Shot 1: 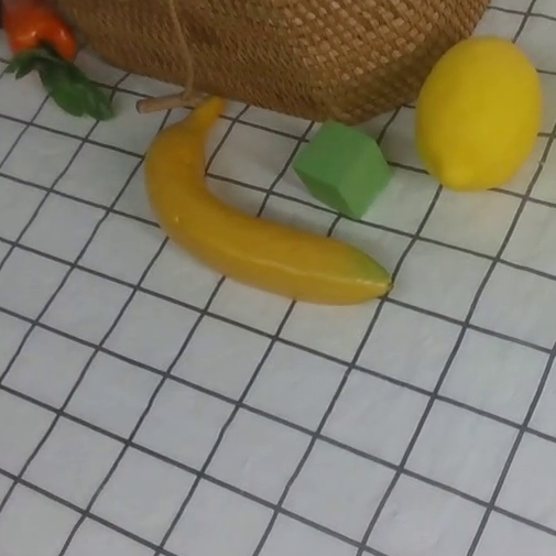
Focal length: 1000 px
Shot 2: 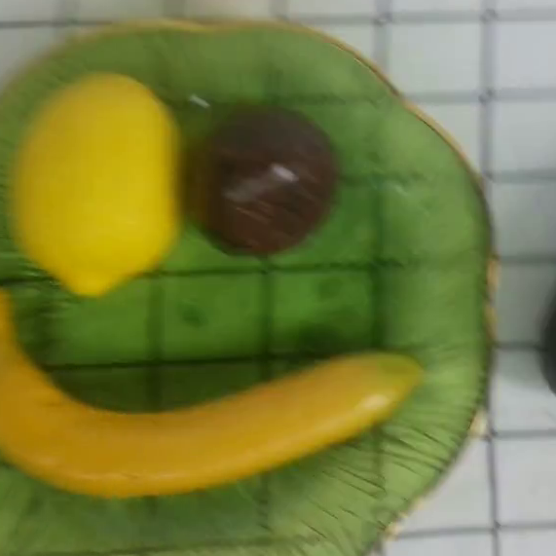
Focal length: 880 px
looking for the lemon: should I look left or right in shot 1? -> right
